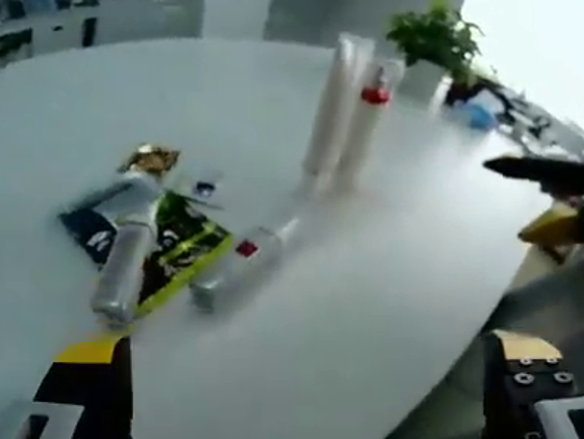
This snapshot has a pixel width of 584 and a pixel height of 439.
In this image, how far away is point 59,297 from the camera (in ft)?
0.634

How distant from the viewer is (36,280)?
0.641ft

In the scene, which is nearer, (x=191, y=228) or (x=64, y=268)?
(x=64, y=268)

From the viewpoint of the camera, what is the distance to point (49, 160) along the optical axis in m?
0.308

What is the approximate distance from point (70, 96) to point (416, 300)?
64.5 centimetres

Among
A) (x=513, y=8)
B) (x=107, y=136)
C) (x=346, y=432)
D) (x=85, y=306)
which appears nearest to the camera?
(x=346, y=432)

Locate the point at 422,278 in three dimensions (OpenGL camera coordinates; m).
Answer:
(0.133, -0.062, -0.299)

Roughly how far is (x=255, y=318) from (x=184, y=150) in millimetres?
252

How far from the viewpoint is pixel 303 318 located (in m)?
0.240

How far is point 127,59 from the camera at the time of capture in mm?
667

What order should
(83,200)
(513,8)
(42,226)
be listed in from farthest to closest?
(513,8) > (83,200) > (42,226)

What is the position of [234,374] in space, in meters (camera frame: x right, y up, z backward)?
(-0.039, -0.106, -0.193)

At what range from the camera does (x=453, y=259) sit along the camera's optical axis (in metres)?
0.331

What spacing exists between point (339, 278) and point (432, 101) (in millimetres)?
927

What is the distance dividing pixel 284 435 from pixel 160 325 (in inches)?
4.55

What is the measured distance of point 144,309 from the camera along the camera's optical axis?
0.692ft

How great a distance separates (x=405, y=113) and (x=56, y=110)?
0.777 meters

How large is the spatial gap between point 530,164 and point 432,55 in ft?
2.633

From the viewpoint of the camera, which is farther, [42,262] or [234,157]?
[234,157]

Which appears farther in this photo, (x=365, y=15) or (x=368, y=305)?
(x=365, y=15)

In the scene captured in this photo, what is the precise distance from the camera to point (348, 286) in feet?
0.900

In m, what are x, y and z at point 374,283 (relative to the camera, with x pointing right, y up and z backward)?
(0.077, -0.060, -0.282)

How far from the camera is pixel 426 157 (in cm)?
53.8
